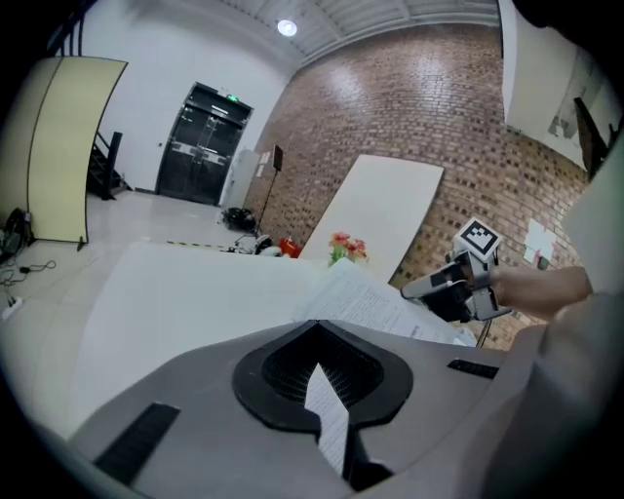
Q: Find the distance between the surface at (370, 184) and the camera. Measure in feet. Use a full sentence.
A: The surface at (370, 184) sits 4.2ft from the camera.
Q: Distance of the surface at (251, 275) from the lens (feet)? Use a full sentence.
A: The surface at (251, 275) has a depth from the camera of 1.3ft.
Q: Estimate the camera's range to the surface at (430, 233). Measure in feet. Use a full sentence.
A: The range from the camera to the surface at (430, 233) is 3.4ft.
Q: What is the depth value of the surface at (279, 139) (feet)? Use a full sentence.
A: The distance between the lens and the surface at (279, 139) is 9.5ft.
